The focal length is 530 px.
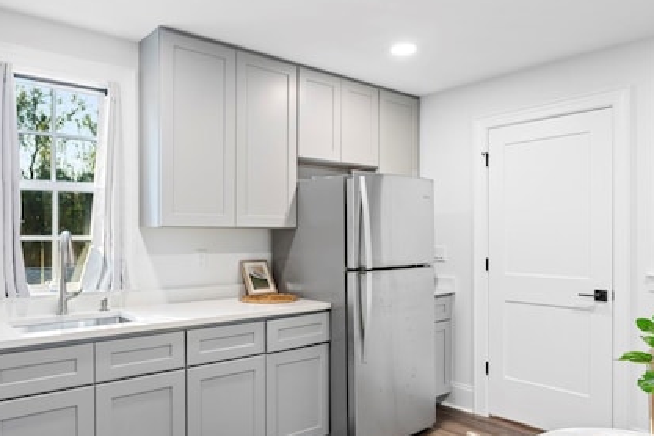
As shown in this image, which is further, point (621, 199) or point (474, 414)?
point (474, 414)

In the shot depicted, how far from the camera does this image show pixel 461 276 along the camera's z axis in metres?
4.00

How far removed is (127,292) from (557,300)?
2.70m

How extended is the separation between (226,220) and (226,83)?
2.68 ft

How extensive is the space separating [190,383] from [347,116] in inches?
86.0

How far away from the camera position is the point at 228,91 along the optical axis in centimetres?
317

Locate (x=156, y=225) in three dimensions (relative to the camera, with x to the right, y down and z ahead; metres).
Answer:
(-0.96, 0.04, 2.92)

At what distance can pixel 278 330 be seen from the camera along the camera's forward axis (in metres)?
2.94

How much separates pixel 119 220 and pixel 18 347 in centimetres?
108

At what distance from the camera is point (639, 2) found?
2.65 meters

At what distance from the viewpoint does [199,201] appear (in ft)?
9.99

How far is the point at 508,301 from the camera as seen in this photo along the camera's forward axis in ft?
12.2

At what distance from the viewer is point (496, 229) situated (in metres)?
3.78

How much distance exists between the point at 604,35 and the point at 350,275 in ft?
6.55

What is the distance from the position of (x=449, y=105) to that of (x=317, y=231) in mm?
1637

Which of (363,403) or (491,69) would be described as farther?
(491,69)

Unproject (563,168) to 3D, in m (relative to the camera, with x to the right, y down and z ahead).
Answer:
(1.53, -0.32, 3.45)

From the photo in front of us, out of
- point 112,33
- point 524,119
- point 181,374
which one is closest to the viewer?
point 181,374

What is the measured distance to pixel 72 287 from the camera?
9.33ft

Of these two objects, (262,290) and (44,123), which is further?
(262,290)

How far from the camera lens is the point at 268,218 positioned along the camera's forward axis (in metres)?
3.35

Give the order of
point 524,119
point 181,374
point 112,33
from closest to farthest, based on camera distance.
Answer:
point 181,374 → point 112,33 → point 524,119

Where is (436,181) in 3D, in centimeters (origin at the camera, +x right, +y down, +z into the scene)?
(87, -29, 422)
